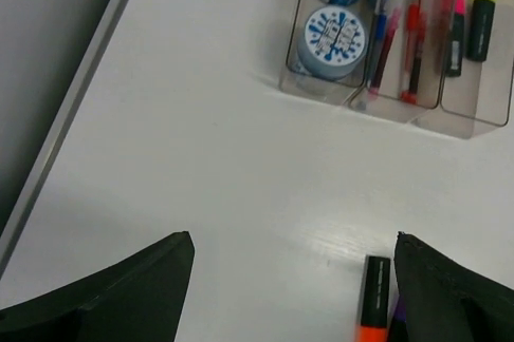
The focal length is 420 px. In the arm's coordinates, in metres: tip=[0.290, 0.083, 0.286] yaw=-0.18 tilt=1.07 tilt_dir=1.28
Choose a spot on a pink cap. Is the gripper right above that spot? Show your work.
Pink cap: at (446, 4)
Spot straight below the gripper: (247, 258)
Offset right in the picture ≈ 0.207 m
Offset up in the picture ≈ 0.271 m
Picture right, in the arm's axes = (cos(yaw), sin(yaw)) = (cos(-0.18), sin(-0.18)) = (0.984, -0.179)
Picture up, in the arm's axes = (-sin(yaw), cos(yaw)) = (0.179, 0.984)
Move = offset right * picture right + offset up * picture up = 0.207 * (0.984, -0.179) + 0.271 * (0.179, 0.984) = (0.252, 0.230) m
Goal = tip + move = (0.290, 0.083) + (0.252, 0.230) = (0.542, 0.313) m
Length of the move = sqrt(0.252^2 + 0.230^2) = 0.341 m
Lined up (within 0.02 m)? 0.341 >= 0.02, so no
